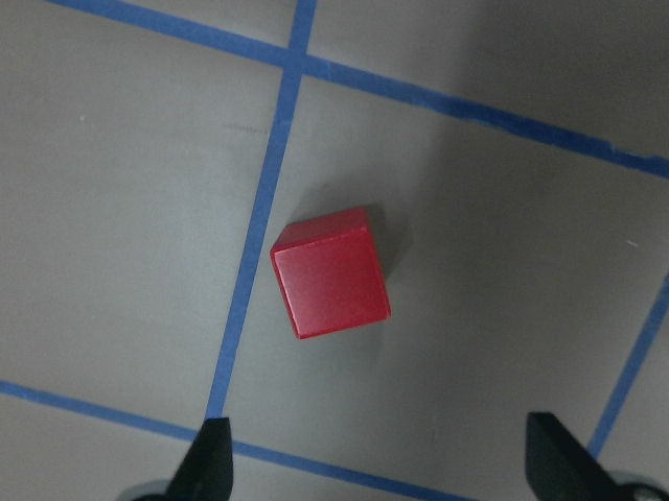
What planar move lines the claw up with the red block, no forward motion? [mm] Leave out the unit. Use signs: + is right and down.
-19, -48

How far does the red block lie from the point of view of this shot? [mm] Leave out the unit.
227

